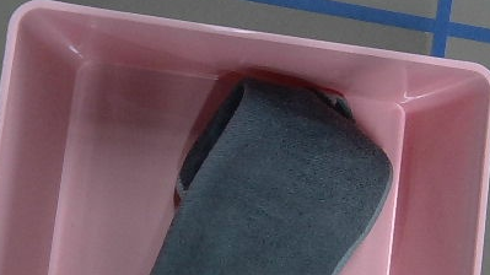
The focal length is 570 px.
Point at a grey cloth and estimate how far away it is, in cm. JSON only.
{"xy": [284, 184], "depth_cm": 34.5}
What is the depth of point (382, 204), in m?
0.356
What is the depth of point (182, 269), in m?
0.336
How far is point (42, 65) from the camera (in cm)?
30.8
